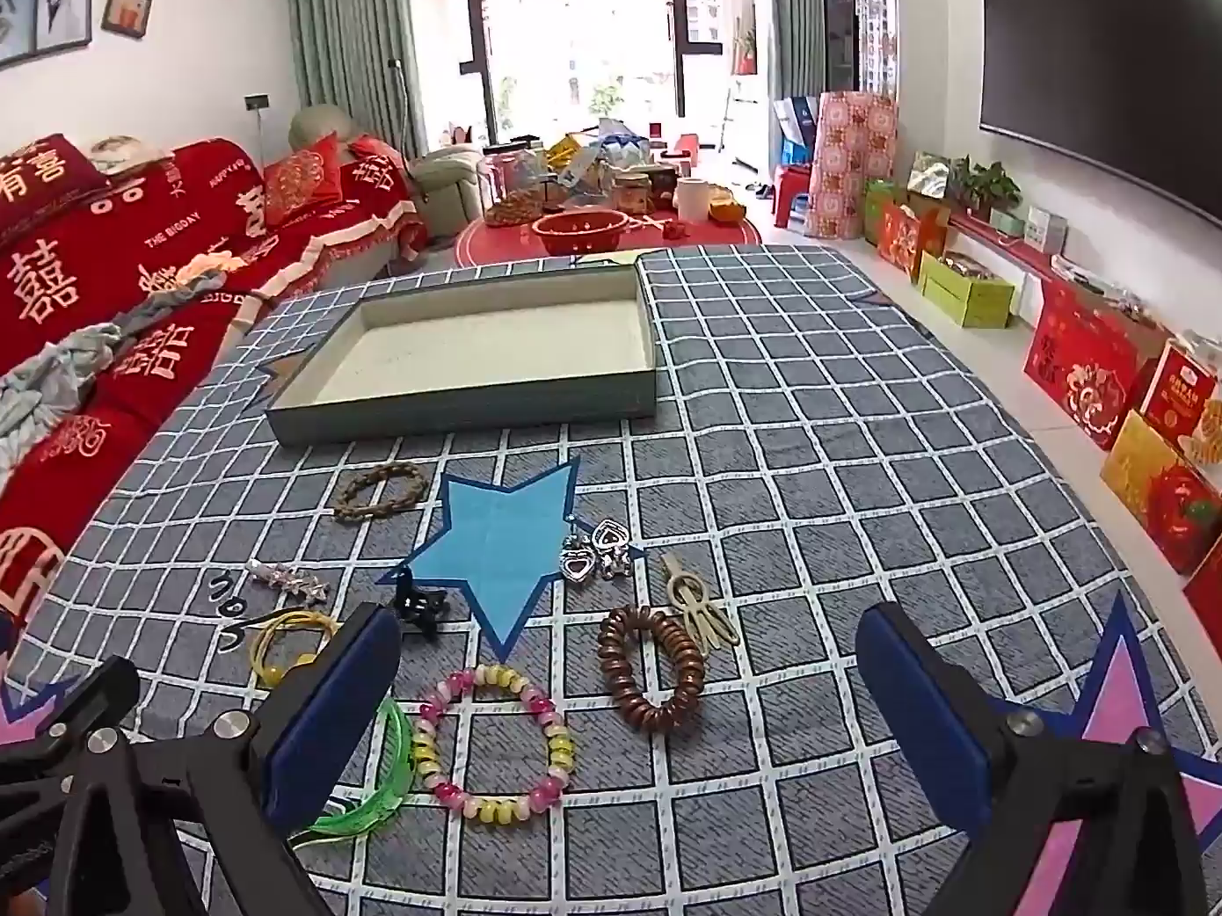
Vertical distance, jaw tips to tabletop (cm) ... 9.7
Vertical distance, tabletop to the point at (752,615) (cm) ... 0.0
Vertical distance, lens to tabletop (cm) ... 20.7
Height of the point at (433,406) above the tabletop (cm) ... 2.4
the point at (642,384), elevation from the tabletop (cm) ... 2.5
